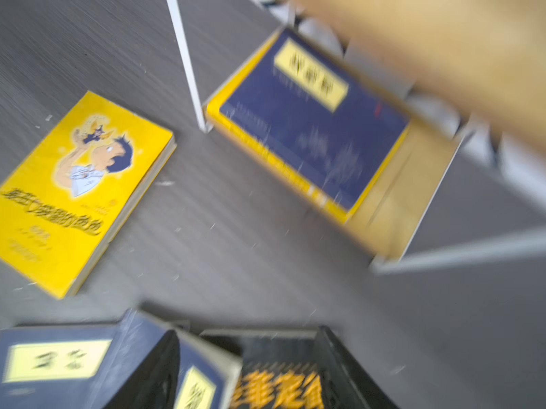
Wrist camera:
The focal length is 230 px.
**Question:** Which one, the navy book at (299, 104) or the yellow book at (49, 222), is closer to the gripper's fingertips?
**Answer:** The navy book.

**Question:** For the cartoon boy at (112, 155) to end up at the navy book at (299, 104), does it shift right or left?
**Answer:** Right.

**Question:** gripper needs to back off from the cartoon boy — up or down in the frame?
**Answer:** Down.

